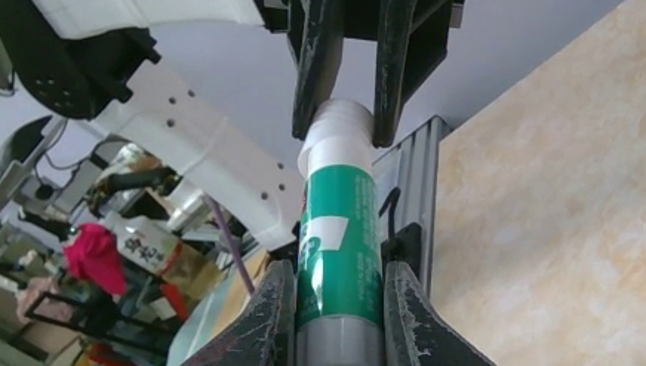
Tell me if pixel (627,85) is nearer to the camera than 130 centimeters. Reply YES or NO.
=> YES.
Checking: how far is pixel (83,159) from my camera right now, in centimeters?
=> 98.0 centimeters.
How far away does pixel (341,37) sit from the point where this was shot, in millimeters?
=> 209 millimeters.
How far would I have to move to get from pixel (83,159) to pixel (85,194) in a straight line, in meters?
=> 0.065 meters.
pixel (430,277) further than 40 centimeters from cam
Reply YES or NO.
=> YES.
